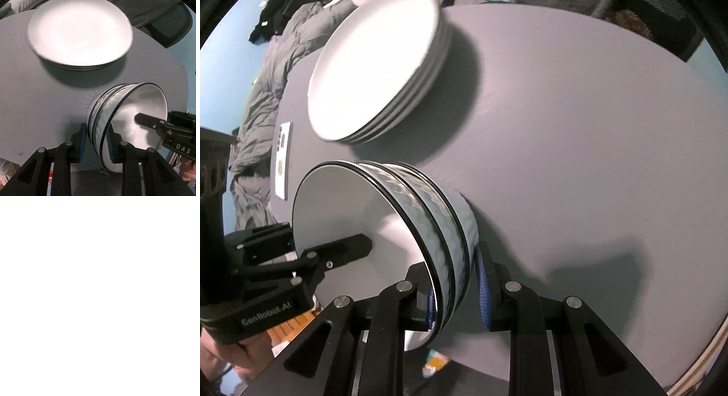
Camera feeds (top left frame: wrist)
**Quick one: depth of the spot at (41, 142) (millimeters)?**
The depth is 128 mm.

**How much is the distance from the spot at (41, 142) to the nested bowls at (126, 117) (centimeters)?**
15.8 cm

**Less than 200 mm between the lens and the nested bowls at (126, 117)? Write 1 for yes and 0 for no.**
1

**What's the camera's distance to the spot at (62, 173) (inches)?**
Estimated at 1.5 in.

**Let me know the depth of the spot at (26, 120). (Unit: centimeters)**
Maybe 11.9 cm.

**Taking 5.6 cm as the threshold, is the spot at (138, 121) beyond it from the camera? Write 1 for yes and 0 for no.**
1

